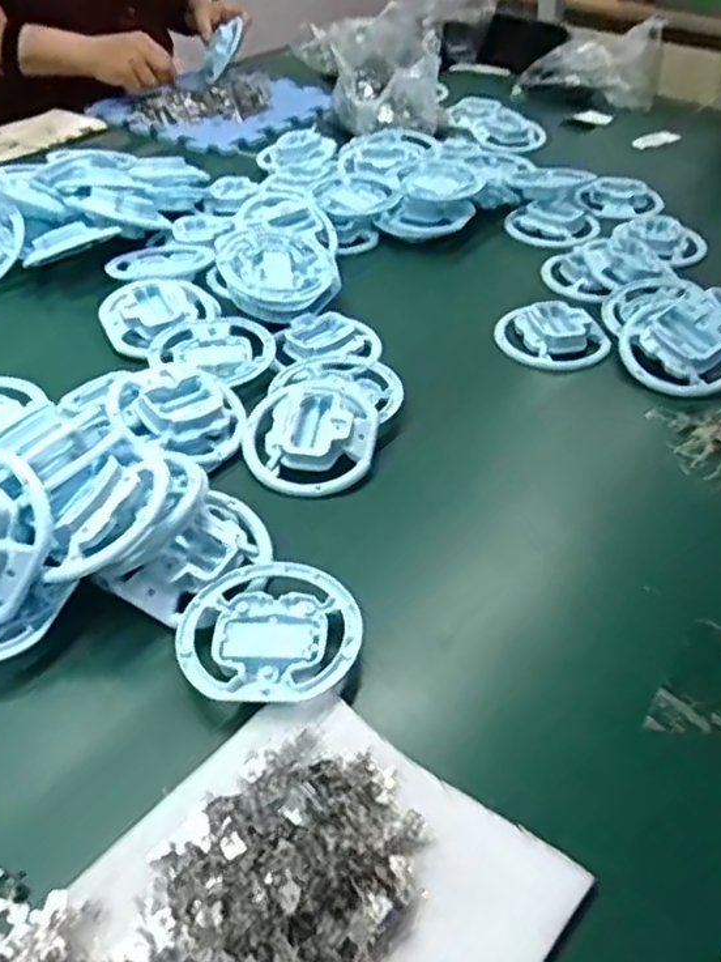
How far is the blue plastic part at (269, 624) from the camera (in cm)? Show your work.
Opposite edges: (175, 632), (364, 632)
Actual size ≈ 11.2 cm
Apparent size = 364 - 175 = 189 px
Focal length ≈ 840 px
Distance = focal length × actual size / apparent size = 840 × 11.2 / 189 = 49.8 cm
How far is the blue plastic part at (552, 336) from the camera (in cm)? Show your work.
Opposite edges: (492, 336), (608, 336)
Actual size ≈ 10.5 cm
Apparent size = 608 - 492 = 116 px
Distance = focal length × actual size / apparent size = 840 × 10.5 / 116 = 76.0 cm
